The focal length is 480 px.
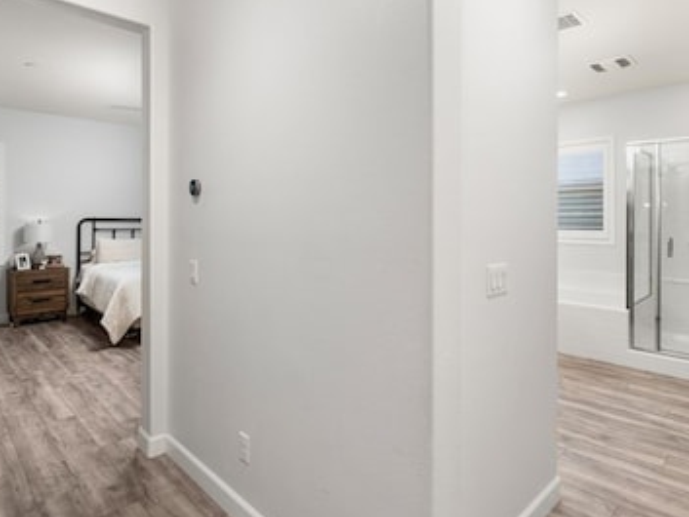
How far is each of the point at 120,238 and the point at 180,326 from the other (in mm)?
4841

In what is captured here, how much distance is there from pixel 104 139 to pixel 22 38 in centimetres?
315

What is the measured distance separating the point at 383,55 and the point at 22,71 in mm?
4232

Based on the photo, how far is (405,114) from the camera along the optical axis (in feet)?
4.38

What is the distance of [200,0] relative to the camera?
2.24m

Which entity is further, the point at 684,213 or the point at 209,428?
the point at 684,213

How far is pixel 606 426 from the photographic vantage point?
304 cm

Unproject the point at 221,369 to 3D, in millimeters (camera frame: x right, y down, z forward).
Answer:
(-553, 490, 2229)

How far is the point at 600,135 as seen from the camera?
16.1 feet

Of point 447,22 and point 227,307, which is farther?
point 227,307

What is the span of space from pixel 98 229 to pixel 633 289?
6.41 meters

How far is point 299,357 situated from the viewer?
177cm

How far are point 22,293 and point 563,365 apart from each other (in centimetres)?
573

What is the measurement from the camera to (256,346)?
78.5 inches

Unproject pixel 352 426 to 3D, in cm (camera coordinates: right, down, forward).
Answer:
(3, 52, 158)

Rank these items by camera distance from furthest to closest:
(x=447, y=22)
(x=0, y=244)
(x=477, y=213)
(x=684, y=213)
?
(x=0, y=244), (x=684, y=213), (x=477, y=213), (x=447, y=22)

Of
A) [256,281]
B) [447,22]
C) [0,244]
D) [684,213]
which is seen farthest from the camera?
[0,244]

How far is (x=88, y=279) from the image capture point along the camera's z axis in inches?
224

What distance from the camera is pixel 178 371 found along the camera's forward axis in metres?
2.58

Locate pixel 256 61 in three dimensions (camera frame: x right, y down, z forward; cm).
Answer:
(-35, -80, 189)

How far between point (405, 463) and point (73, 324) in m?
5.45

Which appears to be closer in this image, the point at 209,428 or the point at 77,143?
the point at 209,428

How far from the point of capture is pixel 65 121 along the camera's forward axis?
607cm
